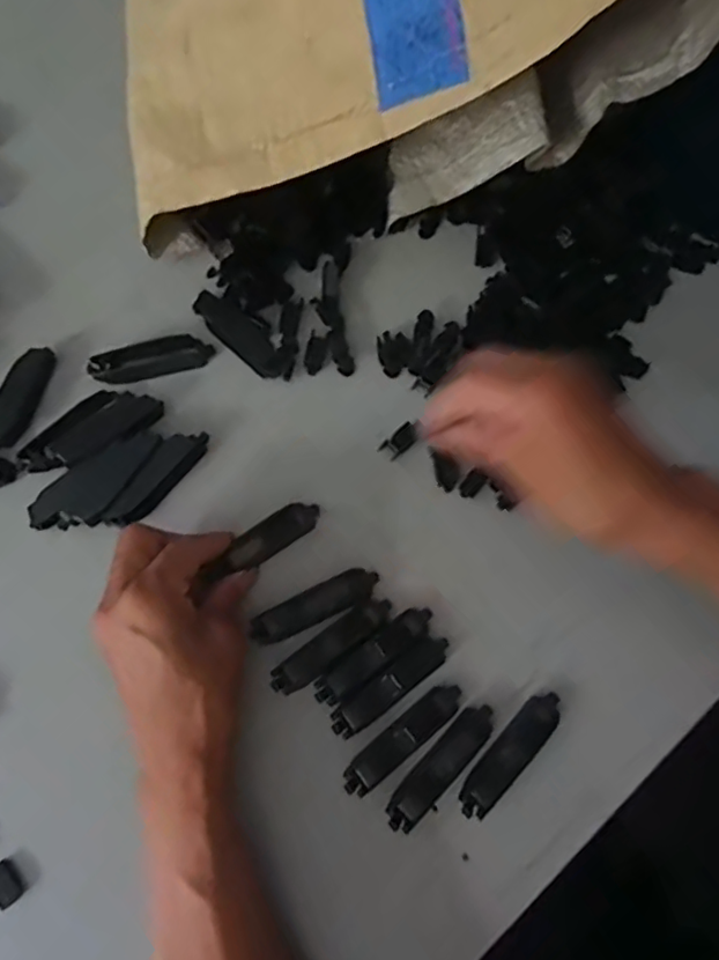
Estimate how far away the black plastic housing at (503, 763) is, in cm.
35.1
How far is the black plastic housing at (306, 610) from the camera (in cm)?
37.6
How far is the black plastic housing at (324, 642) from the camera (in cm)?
37.1
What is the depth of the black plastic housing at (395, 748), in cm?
35.7
